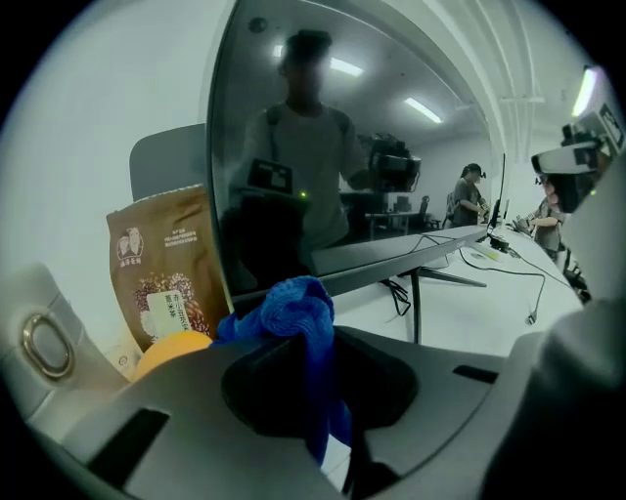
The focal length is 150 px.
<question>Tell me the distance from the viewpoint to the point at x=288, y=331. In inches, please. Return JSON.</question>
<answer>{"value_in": 3.1}</answer>
